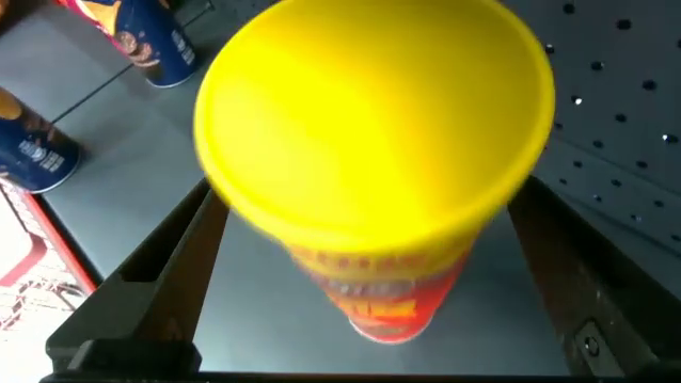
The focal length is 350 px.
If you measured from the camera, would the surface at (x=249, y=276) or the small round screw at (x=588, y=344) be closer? Closer: the small round screw at (x=588, y=344)
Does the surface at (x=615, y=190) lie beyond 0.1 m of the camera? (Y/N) Y.
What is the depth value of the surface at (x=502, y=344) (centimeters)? 22.6 cm.
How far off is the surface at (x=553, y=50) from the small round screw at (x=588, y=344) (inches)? It's about 7.0 in.
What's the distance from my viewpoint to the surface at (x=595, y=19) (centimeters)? Close to 17.2 cm.
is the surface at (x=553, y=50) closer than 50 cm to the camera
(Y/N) Y.
